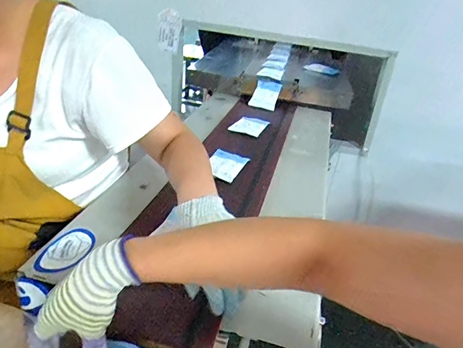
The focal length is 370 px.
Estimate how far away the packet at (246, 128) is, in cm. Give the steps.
Opposite edges: (227, 129), (270, 122)
Real size ~ 12.4 cm
Apparent size = sqrt((270 - 227)**2 + (129 - 122)**2) = 44 px
Depth = focal length * real size / apparent size = 370 * 12.4 / 44 = 104.3 cm
